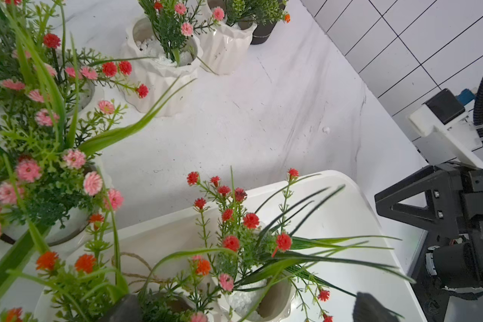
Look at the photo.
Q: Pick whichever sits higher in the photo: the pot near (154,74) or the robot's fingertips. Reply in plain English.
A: In the photo, the pot near (154,74) appears higher than the robot's fingertips.
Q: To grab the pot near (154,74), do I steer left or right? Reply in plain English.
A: Left, no doubt.
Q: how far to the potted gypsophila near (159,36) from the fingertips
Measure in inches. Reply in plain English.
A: Estimated at 10.2 inches.
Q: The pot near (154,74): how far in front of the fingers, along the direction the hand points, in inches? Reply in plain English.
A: The pot near (154,74): 8.8 inches.
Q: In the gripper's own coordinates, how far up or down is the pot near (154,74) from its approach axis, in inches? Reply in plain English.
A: Should be 1.6 inches up.
